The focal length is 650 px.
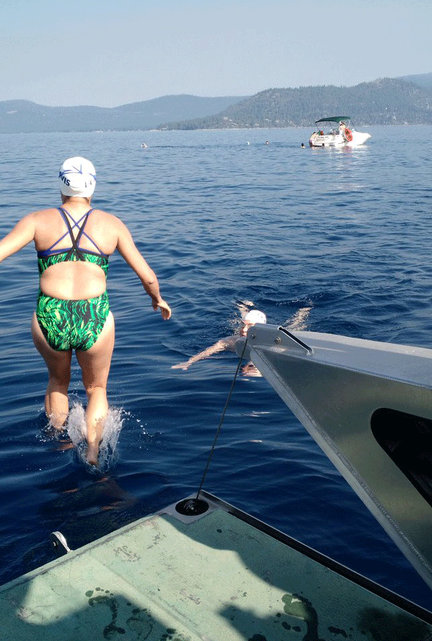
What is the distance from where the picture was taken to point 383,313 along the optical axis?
31.6 ft

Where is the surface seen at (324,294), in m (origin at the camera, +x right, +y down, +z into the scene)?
(1.78, -0.43, 10.68)

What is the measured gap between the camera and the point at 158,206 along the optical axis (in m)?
22.2

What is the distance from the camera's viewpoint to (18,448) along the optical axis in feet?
17.9

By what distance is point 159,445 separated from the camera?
18.2ft

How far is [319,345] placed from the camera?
288cm

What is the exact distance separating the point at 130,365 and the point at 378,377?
547cm

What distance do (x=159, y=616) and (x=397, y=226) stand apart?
1599cm

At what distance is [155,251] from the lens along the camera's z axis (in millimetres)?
14632

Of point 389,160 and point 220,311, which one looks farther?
point 389,160

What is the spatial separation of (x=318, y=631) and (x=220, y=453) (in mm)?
2786

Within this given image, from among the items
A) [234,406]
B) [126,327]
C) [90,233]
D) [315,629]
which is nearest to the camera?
[315,629]

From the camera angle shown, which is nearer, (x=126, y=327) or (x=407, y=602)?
(x=407, y=602)

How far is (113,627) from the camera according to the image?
8.87ft

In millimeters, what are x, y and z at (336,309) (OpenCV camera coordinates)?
(1849, -177, 9962)

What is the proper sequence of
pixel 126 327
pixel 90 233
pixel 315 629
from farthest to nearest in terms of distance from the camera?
pixel 126 327
pixel 90 233
pixel 315 629

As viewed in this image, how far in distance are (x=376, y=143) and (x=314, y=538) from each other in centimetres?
7339

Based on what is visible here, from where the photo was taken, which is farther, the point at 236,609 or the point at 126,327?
the point at 126,327

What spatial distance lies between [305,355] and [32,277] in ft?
33.1

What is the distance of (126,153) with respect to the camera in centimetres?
5734

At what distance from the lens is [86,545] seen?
10.8 feet

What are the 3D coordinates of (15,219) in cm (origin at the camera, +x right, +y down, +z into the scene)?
(-558, -281, 1809)

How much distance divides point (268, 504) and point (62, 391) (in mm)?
1757
